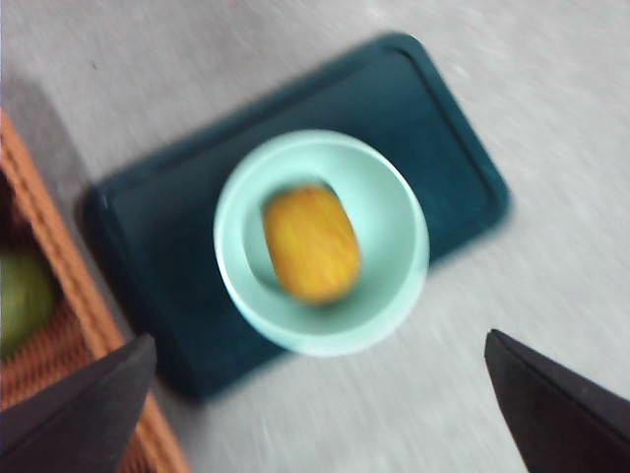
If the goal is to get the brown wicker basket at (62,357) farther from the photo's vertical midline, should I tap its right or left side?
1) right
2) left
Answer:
1)
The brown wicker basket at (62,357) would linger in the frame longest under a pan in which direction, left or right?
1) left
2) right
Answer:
1)
